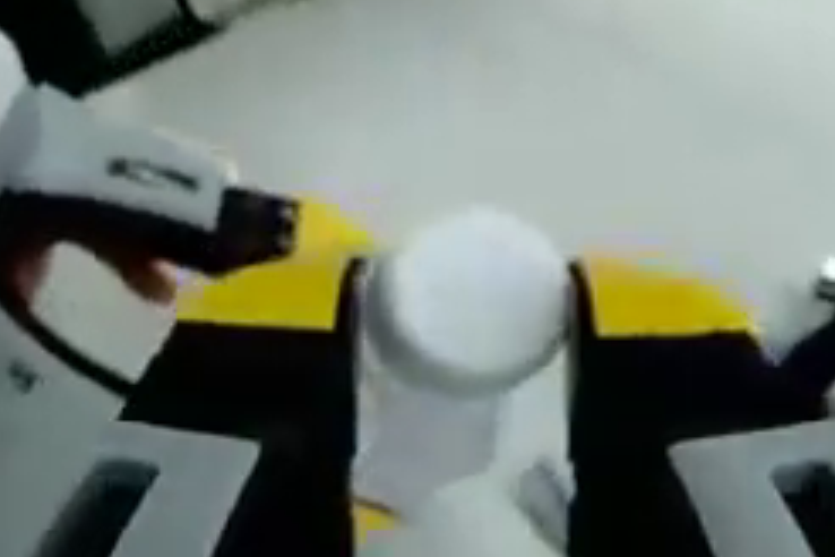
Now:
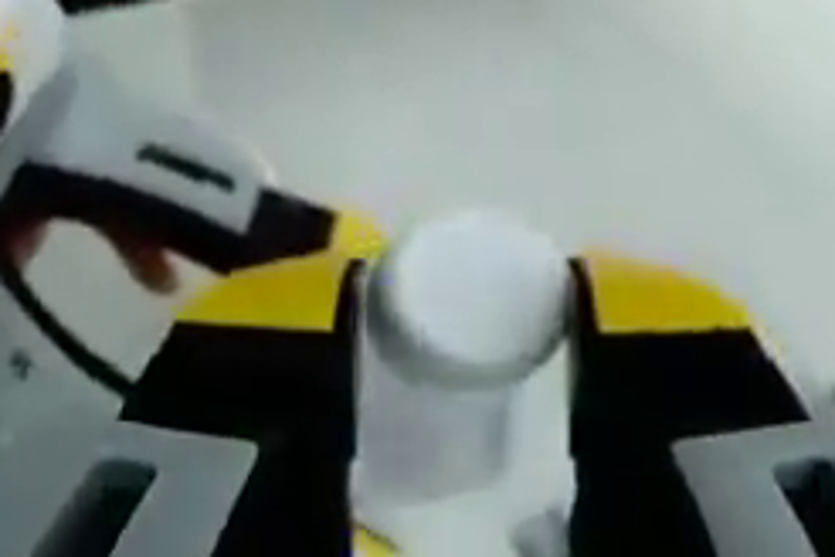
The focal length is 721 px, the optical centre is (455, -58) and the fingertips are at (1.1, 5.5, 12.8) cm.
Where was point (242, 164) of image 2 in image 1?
[205, 167]
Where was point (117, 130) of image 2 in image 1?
[84, 151]
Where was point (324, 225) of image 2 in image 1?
[287, 212]
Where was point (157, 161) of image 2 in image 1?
[127, 174]
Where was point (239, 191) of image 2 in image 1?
[204, 191]
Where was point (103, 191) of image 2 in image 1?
[83, 210]
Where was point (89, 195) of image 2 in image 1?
[72, 215]
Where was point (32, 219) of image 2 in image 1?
[32, 248]
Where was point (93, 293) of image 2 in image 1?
[101, 313]
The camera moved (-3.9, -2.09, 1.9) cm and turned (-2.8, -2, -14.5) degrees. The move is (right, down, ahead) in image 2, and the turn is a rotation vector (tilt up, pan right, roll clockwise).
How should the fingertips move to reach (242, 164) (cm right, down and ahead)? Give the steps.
Same point in image 1: (205, 167)
Lens distortion: large, but it mostly cancels out here
With the camera's turn undone = (205, 167) rotated by (2.8, 2, 14.5) degrees = (193, 62)
Shift in y = 62 - 164 = -102 px
Pixels from centre = 62 - (-58) = 120 px
Depth = (focal length * move down - pixels from centre * move ahead) / shift = (721 * (-2.09) - 120 * 1.9) / (-102) = (-1506.89 - 228) / (-102) = -1734.89 / (-102) = 17.0 cm
Right of the camera: about -5.4 cm
Down from the camera: about 5.6 cm
From the fingertips = (right, down, depth) - fingertips = (-5.4, 5.6, 17.0) - (1.1, 5.5, 12.8) = (-6.5, 0.1, 4.2) cm
If I closed now, would that point be between the fingertips? no
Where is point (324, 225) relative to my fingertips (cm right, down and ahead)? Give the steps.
Same point in image 1: (287, 212)
Lens distortion: too large to triangulate
Depth by eye: about 17.5 cm
Right of the camera: about -3.4 cm
Down from the camera: about 7.4 cm
From the fingertips = (right, down, depth) - fingertips = (-3.4, 7.4, 17.5) - (1.1, 5.5, 12.8) = (-4.5, 1.9, 4.7) cm
If I closed now, would that point be between the fingertips? no
